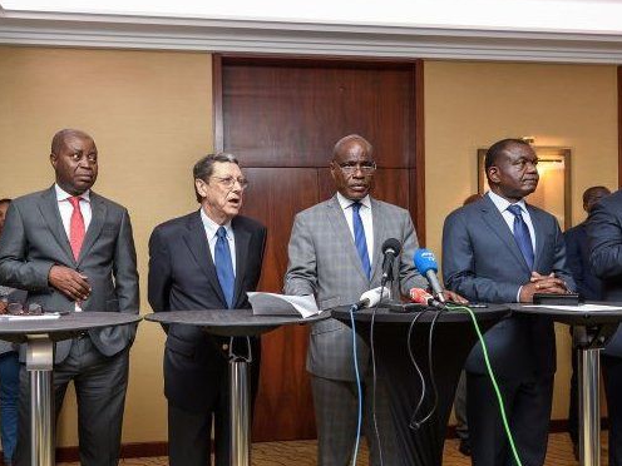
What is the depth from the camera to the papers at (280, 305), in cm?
201.6
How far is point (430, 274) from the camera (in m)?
2.010
